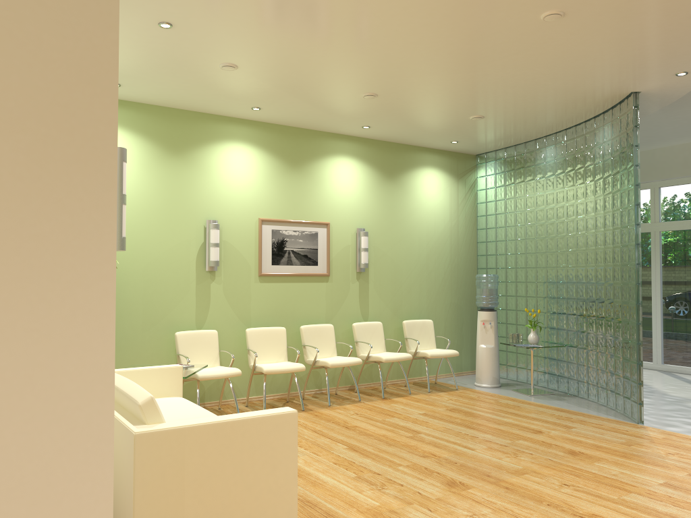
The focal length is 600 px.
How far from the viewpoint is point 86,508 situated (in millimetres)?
2277

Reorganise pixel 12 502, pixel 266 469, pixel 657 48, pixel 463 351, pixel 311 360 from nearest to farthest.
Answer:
pixel 12 502, pixel 266 469, pixel 657 48, pixel 311 360, pixel 463 351

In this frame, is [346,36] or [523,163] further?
[523,163]

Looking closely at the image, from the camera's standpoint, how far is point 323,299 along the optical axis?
766cm

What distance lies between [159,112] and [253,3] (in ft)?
9.28

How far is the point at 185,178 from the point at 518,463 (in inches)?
177

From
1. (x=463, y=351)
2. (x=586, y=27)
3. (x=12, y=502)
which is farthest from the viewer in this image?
(x=463, y=351)

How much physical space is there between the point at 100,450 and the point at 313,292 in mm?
5301

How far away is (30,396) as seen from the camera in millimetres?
2186

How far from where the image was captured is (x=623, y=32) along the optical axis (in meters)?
4.59

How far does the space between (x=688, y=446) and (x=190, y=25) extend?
5381 millimetres

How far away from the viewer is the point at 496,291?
26.4ft

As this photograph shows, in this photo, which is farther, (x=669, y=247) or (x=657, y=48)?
(x=669, y=247)

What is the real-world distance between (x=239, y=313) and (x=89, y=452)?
4.74 metres

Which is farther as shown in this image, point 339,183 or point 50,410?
point 339,183

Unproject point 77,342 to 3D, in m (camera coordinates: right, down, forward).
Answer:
(-1.02, 0.32, 2.28)

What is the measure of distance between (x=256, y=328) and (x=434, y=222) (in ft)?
10.6

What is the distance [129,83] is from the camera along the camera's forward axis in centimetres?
583

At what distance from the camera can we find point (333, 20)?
4390 mm

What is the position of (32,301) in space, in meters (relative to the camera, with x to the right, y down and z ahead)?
(-1.15, 0.16, 2.20)

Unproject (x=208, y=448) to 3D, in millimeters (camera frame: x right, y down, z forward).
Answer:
(-682, 944, 2986)

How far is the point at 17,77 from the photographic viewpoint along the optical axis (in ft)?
7.18

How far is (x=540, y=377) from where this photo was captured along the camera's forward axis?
26.3 feet
